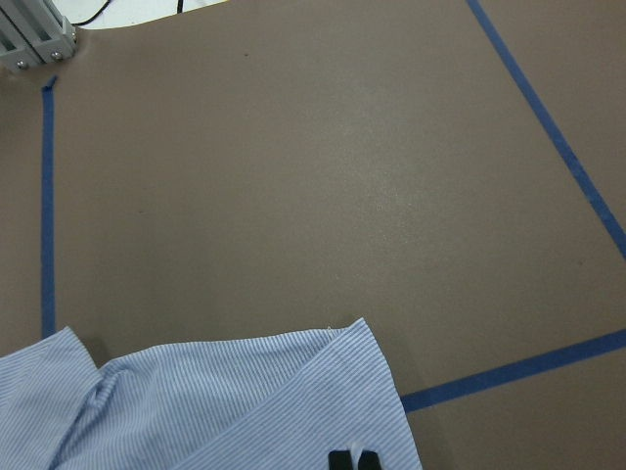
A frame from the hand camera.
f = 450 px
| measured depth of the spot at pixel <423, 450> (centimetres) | 26 |
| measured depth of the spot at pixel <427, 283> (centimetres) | 31 |
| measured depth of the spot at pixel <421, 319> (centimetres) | 30 |
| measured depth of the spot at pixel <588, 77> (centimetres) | 37 |
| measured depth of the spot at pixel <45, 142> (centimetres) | 39 |
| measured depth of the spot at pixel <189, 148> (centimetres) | 37 |
